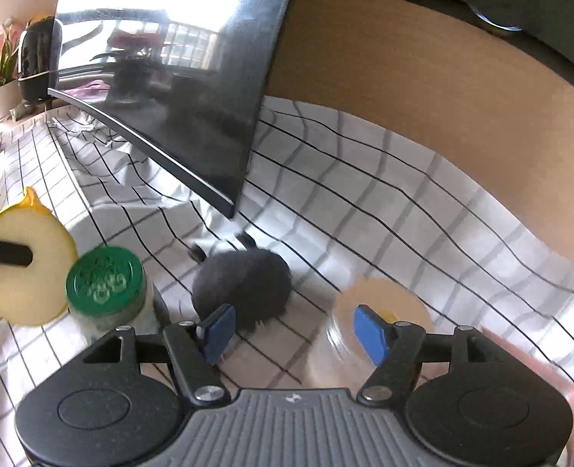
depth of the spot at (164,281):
264 mm
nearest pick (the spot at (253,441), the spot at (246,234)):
the spot at (253,441)
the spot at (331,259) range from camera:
264 mm
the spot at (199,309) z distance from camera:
207 mm
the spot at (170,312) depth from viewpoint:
240 mm
